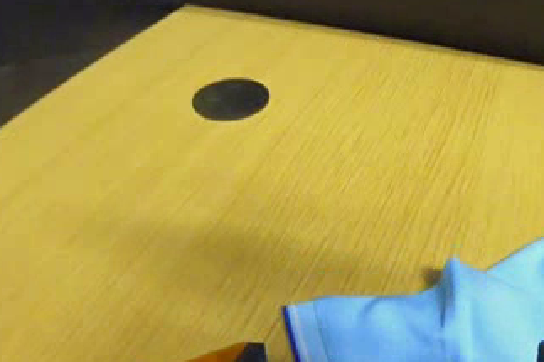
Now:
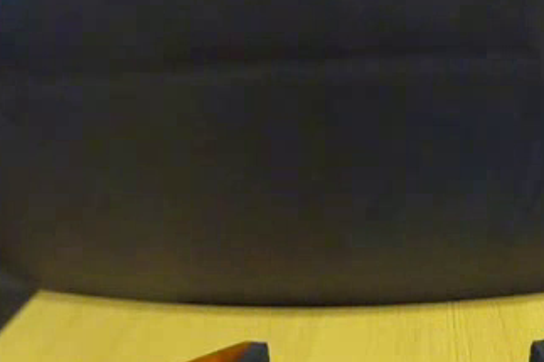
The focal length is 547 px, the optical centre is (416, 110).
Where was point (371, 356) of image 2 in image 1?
out of view
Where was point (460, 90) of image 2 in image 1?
out of view
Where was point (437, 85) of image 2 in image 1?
out of view
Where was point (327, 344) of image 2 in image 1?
[528, 94]
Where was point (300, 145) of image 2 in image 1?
out of view
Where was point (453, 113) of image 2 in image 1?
out of view
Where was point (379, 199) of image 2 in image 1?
out of view
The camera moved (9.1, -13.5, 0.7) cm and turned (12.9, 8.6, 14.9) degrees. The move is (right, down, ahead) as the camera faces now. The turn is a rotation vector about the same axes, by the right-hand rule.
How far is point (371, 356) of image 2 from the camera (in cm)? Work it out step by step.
Same point in image 1: out of view, so can't triangulate
Estimated depth ≈ 34.9 cm
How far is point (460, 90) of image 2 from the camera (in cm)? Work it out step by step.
Same point in image 1: out of view, so can't triangulate
Estimated depth ≈ 26.0 cm
